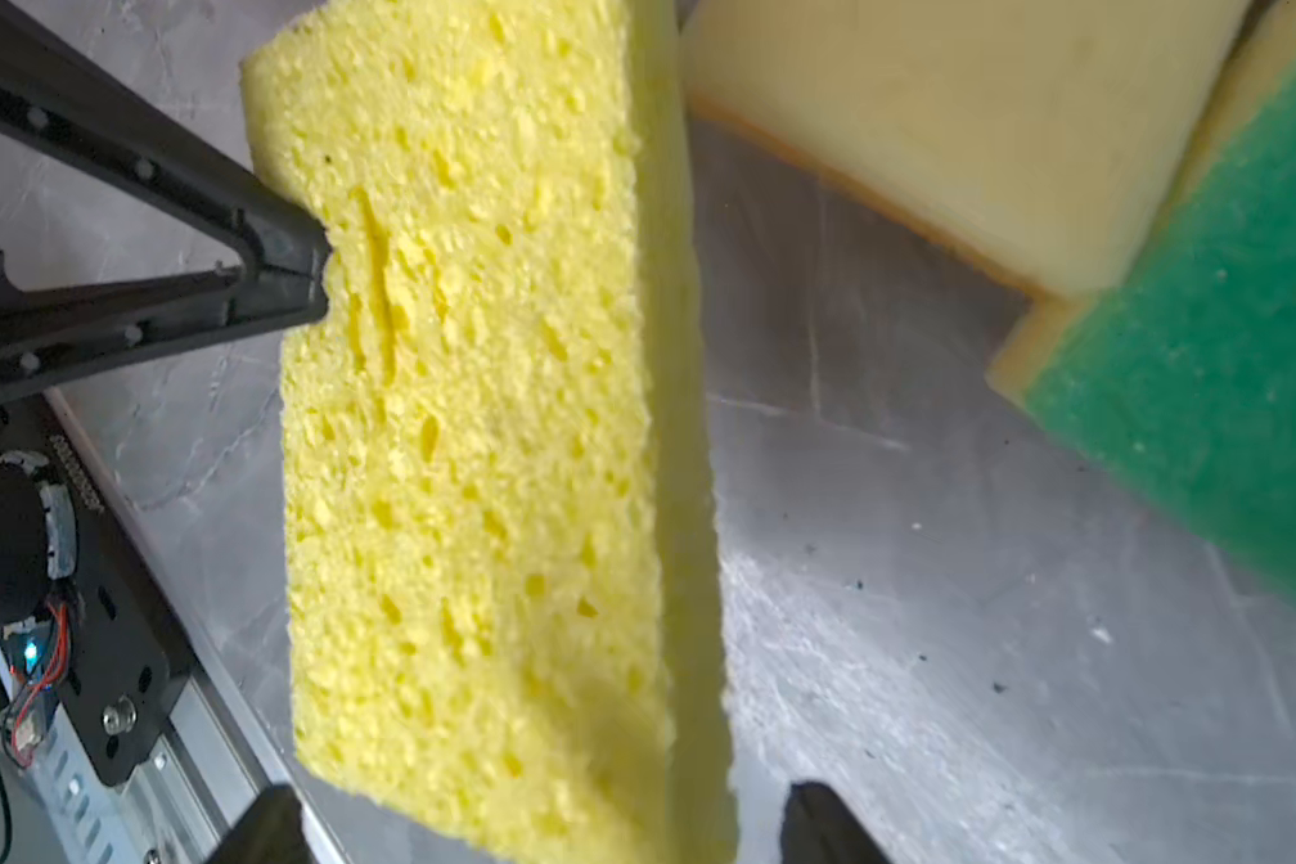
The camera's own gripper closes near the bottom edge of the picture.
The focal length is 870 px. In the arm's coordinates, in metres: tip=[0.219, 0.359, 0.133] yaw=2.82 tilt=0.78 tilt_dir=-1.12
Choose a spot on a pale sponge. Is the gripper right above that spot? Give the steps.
Pale sponge: at (508, 660)
Where the gripper would land: (613, 770)
Error right in the picture ~ -0.017 m
Error up in the picture ~ 0.010 m
Picture right, in the arm's axes = (cos(yaw), sin(yaw)) = (cos(2.82), sin(2.82)) = (-0.949, 0.316)
Picture up, in the arm's axes = (-sin(yaw), cos(yaw)) = (-0.316, -0.949)
Move = error right * picture right + error up * picture up = -0.017 * (-0.949, 0.316) + 0.010 * (-0.316, -0.949) = (0.013, -0.015) m
Goal = tip + move = (0.219, 0.359) + (0.013, -0.015) = (0.232, 0.344) m
Length of the move = sqrt(0.013**2 + (-0.015)**2) = 0.01985 m
Lined up (within 0.02 m)? 0.01985 < 0.02, so yes
